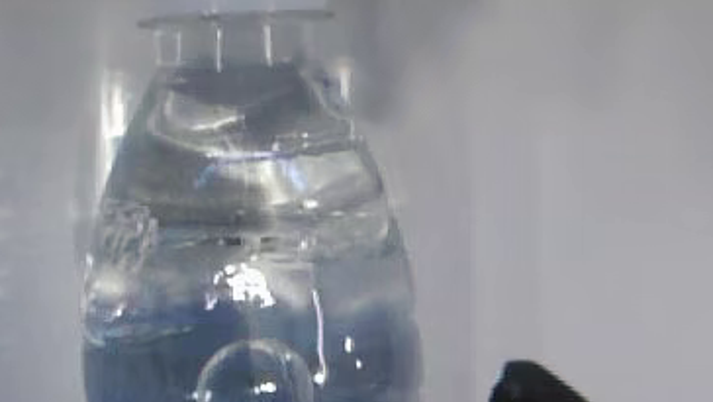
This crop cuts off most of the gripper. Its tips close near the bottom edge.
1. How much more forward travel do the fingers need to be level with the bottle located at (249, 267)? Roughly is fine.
4 centimetres
